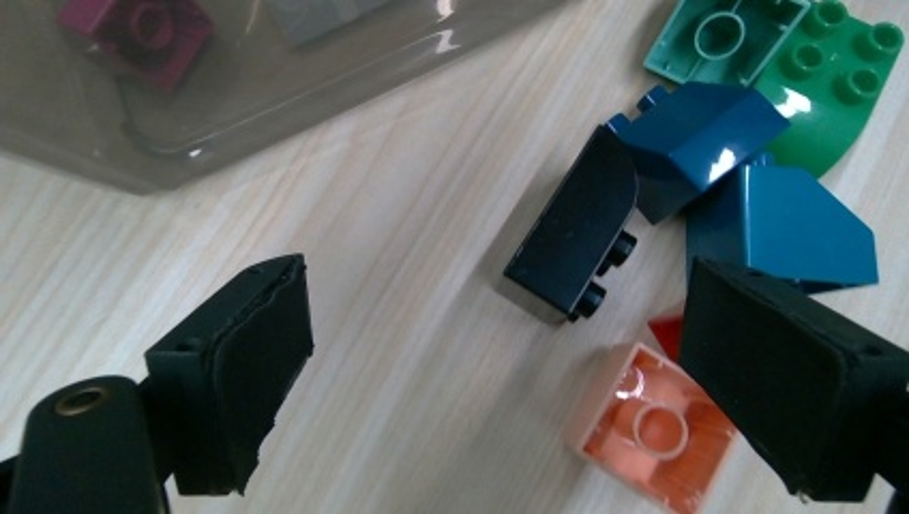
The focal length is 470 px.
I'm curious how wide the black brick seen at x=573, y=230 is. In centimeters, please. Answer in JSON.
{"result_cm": 2.5}
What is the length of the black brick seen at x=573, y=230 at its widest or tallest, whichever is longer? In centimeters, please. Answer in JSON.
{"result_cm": 4.2}
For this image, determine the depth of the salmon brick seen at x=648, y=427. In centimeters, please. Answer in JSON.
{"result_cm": 11.7}
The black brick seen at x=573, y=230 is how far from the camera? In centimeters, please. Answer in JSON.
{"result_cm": 11.7}
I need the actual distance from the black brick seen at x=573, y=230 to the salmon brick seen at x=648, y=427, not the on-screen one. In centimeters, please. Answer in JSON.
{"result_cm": 5.3}
